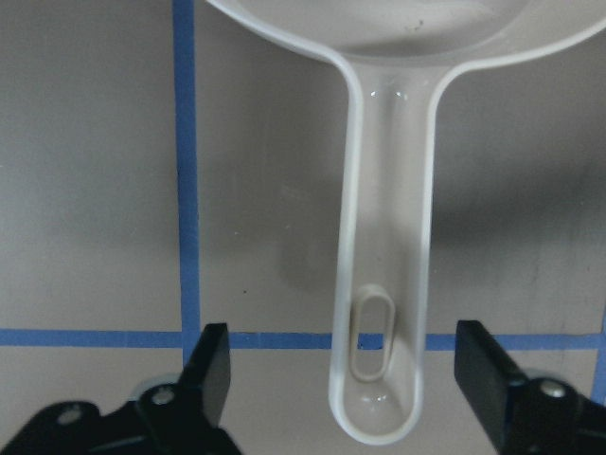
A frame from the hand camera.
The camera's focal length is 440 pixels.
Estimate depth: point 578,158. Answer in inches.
9.1
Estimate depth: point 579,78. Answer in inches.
8.8
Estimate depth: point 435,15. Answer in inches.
8.3
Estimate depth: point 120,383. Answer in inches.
9.6
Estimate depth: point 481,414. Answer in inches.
5.0
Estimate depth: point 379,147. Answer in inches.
8.2
